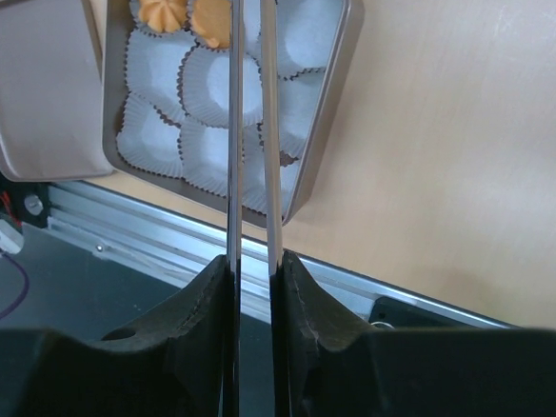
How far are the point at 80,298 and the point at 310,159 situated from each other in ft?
1.321

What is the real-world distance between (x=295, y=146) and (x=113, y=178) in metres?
0.225

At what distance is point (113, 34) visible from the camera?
0.994 ft

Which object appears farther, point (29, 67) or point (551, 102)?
point (29, 67)

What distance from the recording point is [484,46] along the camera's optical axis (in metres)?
0.253

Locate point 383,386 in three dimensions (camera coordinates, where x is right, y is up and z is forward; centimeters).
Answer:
(0.9, -1.5, 3.1)

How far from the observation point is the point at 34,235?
49.7 centimetres

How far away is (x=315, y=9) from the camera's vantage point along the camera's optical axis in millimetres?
278

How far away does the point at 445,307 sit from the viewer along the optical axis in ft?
1.071

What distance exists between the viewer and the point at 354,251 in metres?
0.337

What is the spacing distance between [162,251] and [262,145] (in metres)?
0.192

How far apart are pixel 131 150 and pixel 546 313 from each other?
38.0cm

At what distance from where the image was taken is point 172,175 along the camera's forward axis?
34.7cm

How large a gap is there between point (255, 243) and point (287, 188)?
8.0cm

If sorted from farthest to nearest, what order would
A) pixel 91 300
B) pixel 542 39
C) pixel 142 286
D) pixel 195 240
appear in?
pixel 91 300, pixel 142 286, pixel 195 240, pixel 542 39

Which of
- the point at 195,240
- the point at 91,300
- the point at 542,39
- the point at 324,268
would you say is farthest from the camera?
the point at 91,300

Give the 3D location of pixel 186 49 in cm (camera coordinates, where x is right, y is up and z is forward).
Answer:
(-7.6, 13.2, 31.0)

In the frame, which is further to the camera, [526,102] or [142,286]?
[142,286]

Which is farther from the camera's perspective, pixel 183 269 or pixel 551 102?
pixel 183 269

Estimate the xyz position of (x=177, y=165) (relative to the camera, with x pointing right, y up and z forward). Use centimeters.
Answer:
(-9.5, 4.1, 35.4)

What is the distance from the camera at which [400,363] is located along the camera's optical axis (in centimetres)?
3.1

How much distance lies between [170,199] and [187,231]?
0.126ft

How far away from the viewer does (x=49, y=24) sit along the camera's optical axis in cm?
37.3
